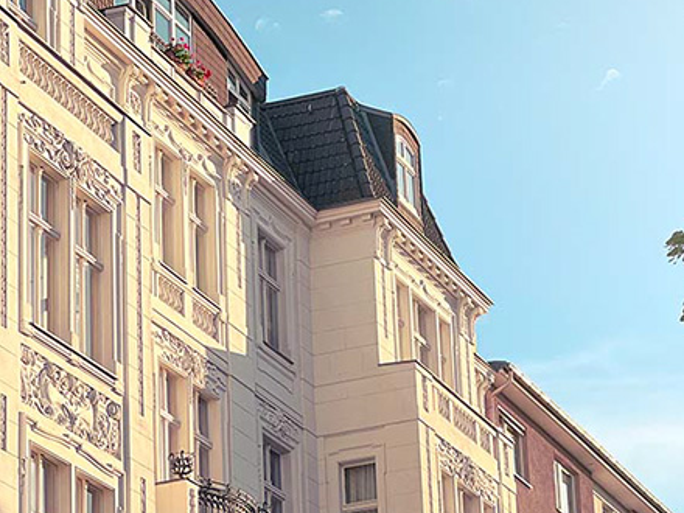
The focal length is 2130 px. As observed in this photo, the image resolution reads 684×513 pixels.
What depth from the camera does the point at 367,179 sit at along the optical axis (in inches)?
1363

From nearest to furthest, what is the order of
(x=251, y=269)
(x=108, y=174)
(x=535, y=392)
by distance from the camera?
(x=108, y=174) → (x=251, y=269) → (x=535, y=392)

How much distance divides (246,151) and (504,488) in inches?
337

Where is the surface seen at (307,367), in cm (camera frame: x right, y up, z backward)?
(-54, -172, -3310)

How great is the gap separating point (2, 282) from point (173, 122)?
7.36 m

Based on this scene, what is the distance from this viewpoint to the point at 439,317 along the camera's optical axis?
36699 mm

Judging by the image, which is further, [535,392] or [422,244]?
[535,392]

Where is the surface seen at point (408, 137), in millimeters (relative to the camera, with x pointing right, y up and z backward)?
(1170, 2105, -37811)

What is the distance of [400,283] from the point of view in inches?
1384

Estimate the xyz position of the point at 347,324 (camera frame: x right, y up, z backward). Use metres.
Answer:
(0.09, -1.06, -33.52)

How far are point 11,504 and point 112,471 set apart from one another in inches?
97.1

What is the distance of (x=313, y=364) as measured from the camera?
3335 cm

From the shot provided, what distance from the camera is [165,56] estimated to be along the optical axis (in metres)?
31.0

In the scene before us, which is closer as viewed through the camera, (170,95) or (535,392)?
(170,95)

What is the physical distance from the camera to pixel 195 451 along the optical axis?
94.5ft

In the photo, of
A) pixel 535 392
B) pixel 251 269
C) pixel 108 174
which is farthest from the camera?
pixel 535 392

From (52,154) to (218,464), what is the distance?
19.7ft

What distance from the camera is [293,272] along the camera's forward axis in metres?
33.4

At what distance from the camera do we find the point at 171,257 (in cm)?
2993

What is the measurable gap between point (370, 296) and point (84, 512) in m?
9.93

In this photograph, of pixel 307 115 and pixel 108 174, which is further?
pixel 307 115

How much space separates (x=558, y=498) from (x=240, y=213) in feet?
48.4

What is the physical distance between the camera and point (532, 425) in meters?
43.1
